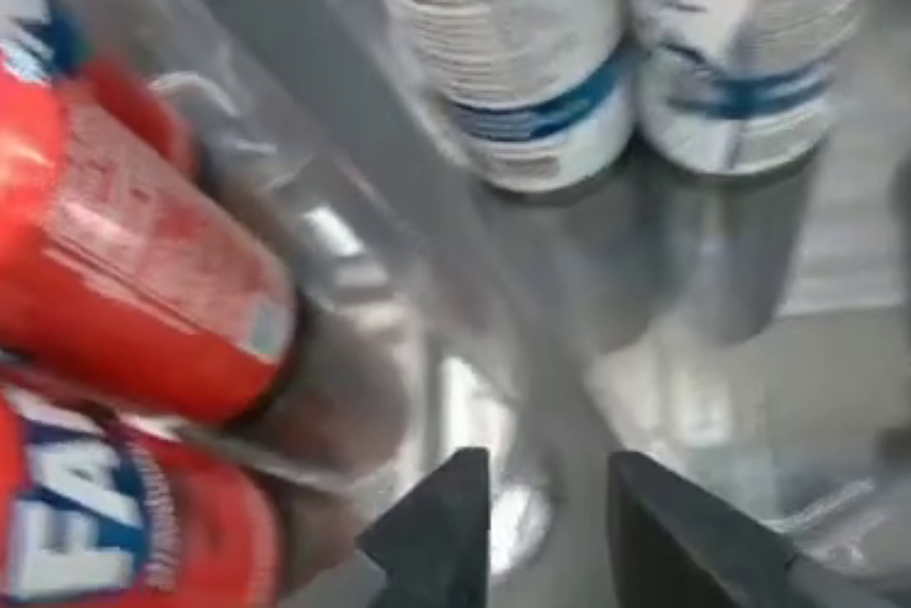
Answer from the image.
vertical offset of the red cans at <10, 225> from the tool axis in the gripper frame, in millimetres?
28 mm up
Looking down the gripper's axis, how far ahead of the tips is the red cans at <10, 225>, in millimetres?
44 mm
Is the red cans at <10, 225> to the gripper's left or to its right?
left
